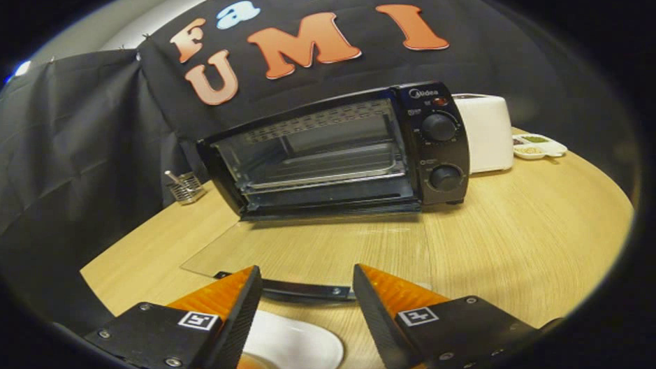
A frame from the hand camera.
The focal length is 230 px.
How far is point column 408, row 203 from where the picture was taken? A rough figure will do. 0.27 metres
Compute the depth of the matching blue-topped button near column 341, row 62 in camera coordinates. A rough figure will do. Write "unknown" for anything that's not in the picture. unknown
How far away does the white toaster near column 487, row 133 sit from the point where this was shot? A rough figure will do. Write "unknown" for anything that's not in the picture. 0.28 metres
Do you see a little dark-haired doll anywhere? no
